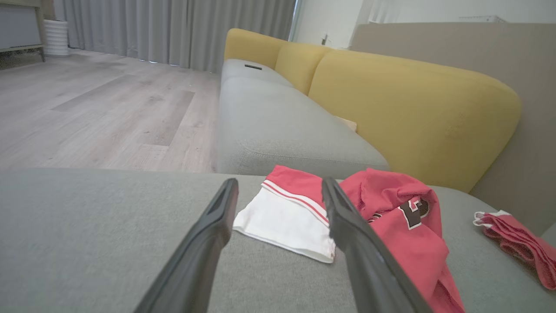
Can you tell me which is farther away, the garment at <390, 218> or the yellow backrest at <412, 104>? My answer is the yellow backrest.
What is the distance between the camera and the spot at pixel <97, 231>? Approximately 22.4 cm.
Less than 30 cm between the lens and the spot at pixel <260, 131>? no
Depth estimate for the spot at pixel <78, 232>, please. The spot at pixel <78, 232> sits about 21.9 cm away.
Camera distance of the spot at pixel <53, 18>? Depth: 207.8 cm.
